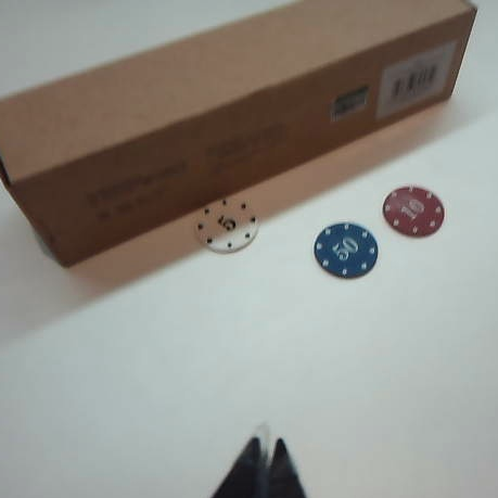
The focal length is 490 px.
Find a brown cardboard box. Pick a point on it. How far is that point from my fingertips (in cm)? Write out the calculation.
Where the fingertips would meet: at (264, 459), depth ~ 9.5 cm
Brown cardboard box: at (218, 103), depth ~ 26.1 cm
Ahead = object depth - fingertip depth = 26.1 - 9.5 = 16.6 cm
Right of the fingertips ~ -4.1 cm
Down from the fingertips ~ -12.2 cm
Total distance = sqrt(ahead**2 + right**2 + down**2) = sqrt(16.6**2 + (-4.1)**2 + (-12.2)**2) = 21.0 cm
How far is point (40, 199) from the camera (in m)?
0.240
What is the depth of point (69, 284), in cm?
27.6
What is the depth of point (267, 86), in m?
0.269
